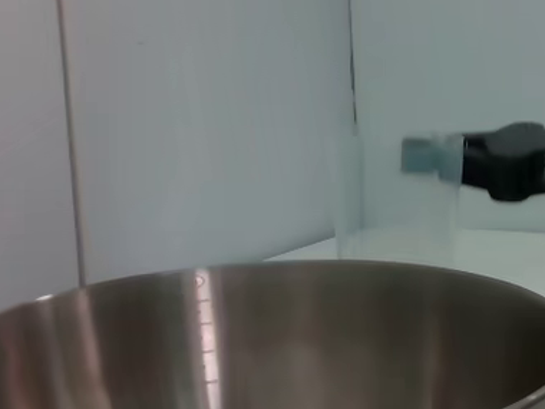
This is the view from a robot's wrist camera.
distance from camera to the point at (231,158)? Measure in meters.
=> ~0.814 m
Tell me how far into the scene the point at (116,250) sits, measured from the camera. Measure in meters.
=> ~0.710 m
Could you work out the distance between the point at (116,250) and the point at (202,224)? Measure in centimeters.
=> ~9.9 cm
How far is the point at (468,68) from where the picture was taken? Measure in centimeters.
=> ~88.9 cm
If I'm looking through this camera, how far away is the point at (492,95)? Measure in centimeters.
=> ~87.7 cm
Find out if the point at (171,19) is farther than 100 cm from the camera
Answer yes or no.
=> no
